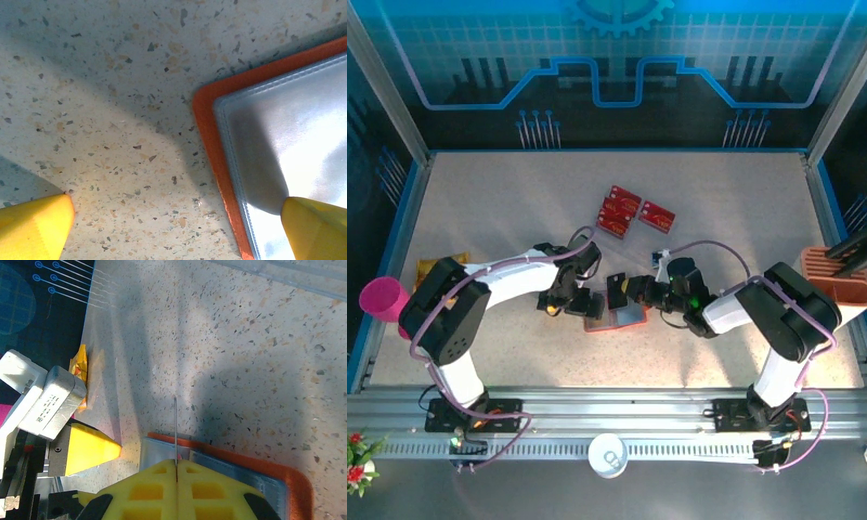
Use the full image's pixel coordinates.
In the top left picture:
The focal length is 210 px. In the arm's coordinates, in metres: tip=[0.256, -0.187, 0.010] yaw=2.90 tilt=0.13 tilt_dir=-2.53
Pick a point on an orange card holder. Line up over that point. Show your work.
Orange card holder: pixel (205, 124)
Spot straight below the gripper: (175, 203)
Offset right in the picture ~ 0.011 m
Offset up in the picture ~ 0.038 m
Picture right, in the arm's axes = (cos(yaw), sin(yaw)) = (cos(2.90), sin(2.90)) = (-0.971, 0.239)
Picture up, in the arm's axes = (-sin(yaw), cos(yaw)) = (-0.239, -0.971)
Move = offset right * picture right + offset up * picture up = 0.011 * (-0.971, 0.239) + 0.038 * (-0.239, -0.971) = (-0.020, -0.034) m
Goal = tip + move = (0.256, -0.187) + (-0.020, -0.034) = (0.236, -0.221) m
Distance to move = sqrt((-0.020)**2 + (-0.034)**2) = 0.039 m
Lined up to begin with (within 0.02 m)? 0.039 >= 0.02, so no
